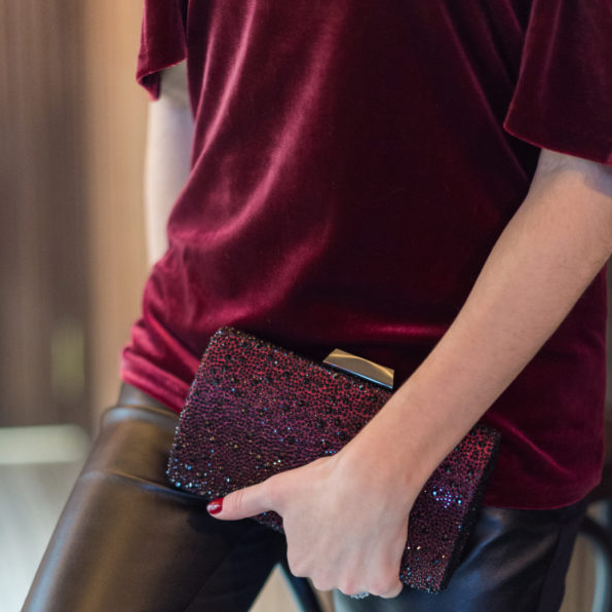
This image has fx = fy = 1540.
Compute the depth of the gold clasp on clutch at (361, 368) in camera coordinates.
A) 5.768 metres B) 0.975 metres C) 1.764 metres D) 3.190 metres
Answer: B) 0.975 metres
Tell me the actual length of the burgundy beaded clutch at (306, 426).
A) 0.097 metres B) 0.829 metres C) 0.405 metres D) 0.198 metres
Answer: D) 0.198 metres
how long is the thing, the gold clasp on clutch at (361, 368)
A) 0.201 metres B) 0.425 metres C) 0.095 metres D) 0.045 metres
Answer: D) 0.045 metres
